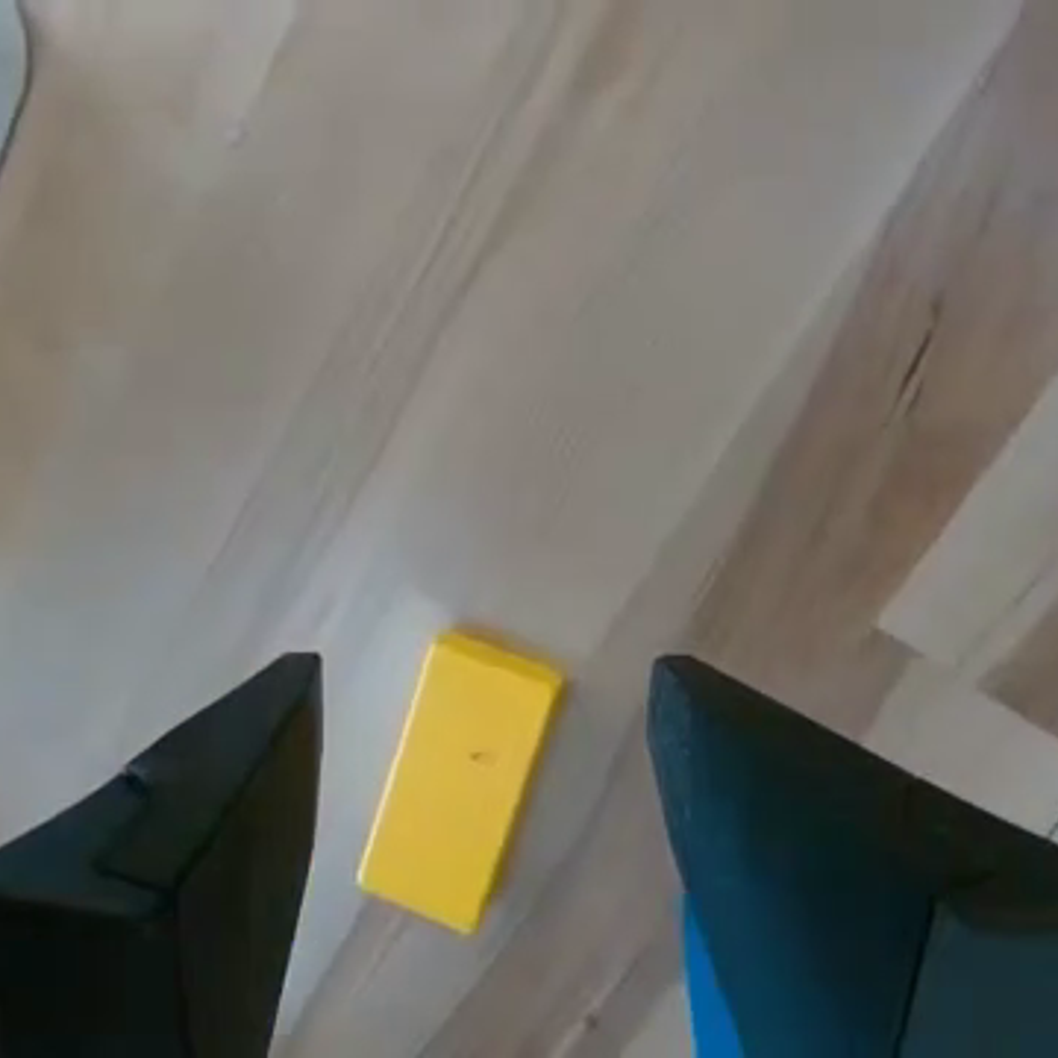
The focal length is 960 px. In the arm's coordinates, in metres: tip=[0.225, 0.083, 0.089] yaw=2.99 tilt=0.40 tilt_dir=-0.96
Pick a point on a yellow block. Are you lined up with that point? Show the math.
Yellow block: pixel (489, 689)
Spot straight below the gripper: (596, 594)
Offset right in the image ≈ -0.021 m
Offset up in the image ≈ -0.019 m
Image right, in the arm's axes = (cos(yaw), sin(yaw)) = (cos(2.99), sin(2.99)) = (-0.989, 0.151)
Image up, in the arm's axes = (-sin(yaw), cos(yaw)) = (-0.151, -0.989)
Move = offset right × image right + offset up × image up = -0.021 × (-0.989, 0.151) + (-0.019) × (-0.151, -0.989) = (0.024, 0.016) m
New position = tip + move = (0.225, 0.083) + (0.024, 0.016) = (0.249, 0.099) m
Distance to move = √(0.024² + 0.016²) = 0.029 m
Lined up (within 0.02 m)? 0.029 ≥ 0.02, so no
